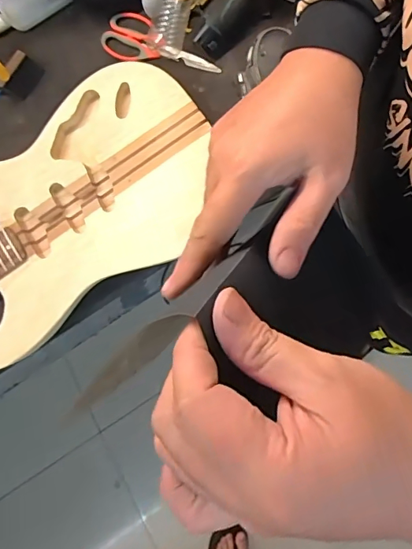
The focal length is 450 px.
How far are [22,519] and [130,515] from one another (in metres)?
0.293

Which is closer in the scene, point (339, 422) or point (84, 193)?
point (339, 422)

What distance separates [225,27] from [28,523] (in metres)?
1.438

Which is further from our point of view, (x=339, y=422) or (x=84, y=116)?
(x=84, y=116)

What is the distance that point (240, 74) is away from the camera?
65.5cm

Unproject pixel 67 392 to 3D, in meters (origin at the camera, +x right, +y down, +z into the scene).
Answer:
(-0.387, 0.295, 1.515)

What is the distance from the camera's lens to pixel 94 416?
152.2 cm

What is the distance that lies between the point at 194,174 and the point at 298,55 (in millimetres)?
390

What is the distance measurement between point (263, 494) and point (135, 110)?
59.6 centimetres

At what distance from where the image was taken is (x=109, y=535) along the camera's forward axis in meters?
1.509

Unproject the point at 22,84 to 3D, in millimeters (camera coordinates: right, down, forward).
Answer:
(-296, -322, 711)

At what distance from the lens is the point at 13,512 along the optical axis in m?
1.528

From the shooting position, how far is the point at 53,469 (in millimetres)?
1532

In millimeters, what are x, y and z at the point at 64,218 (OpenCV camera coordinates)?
(-204, -102, 697)

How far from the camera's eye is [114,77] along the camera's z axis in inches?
26.15

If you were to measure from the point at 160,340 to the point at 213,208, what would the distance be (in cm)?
124.8

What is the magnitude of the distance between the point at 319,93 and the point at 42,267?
53.3 cm

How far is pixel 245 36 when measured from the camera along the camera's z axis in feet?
2.142

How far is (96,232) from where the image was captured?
0.680 m

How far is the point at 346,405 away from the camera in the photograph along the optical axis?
0.691 feet
